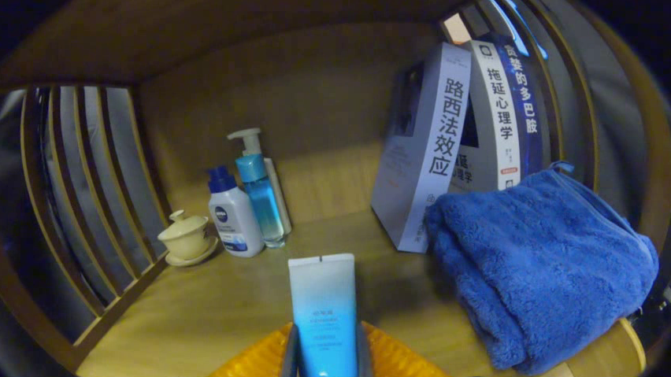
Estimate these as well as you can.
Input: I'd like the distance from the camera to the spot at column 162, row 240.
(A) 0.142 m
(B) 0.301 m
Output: B
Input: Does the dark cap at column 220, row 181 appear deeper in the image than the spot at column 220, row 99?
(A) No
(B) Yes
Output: A
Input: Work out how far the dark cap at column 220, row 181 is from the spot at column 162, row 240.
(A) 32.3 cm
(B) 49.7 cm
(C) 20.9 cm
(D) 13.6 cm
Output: D
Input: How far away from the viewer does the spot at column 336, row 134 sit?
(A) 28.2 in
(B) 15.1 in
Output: B
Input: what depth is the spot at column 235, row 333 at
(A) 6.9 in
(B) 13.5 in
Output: A
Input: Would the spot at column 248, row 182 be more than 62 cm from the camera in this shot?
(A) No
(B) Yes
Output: A
